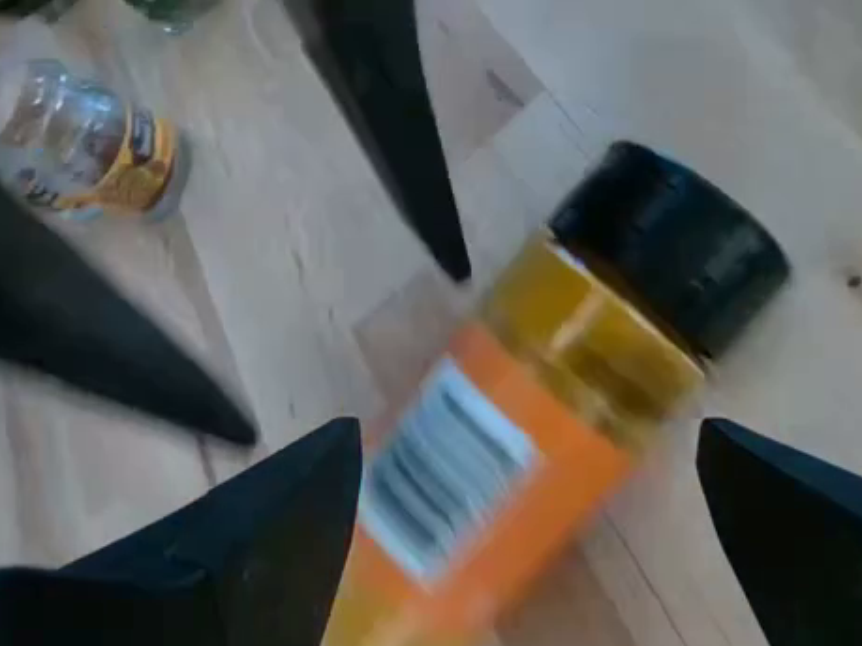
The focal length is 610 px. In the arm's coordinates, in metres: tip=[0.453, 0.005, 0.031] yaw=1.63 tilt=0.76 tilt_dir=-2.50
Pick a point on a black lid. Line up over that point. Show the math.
Black lid: at (645, 216)
Going straight down, the gripper lands at: (535, 444)
Error right in the picture ≈ 0.021 m
Error up in the picture ≈ 0.041 m
Picture right, in the arm's axes = (cos(yaw), sin(yaw)) = (cos(1.63), sin(1.63)) = (-0.059, 0.998)
Picture up, in the arm's axes = (-sin(yaw), cos(yaw)) = (-0.998, -0.059)
Move = error right × picture right + error up × picture up = 0.021 × (-0.059, 0.998) + 0.041 × (-0.998, -0.059) = (-0.042, 0.019) m
Goal = tip + move = (0.453, 0.005) + (-0.042, 0.019) = (0.411, 0.024) m
Distance to move = √((-0.042)² + 0.019²) = 0.046 m
Lined up to begin with (within 0.02 m)? 0.046 ≥ 0.02, so no
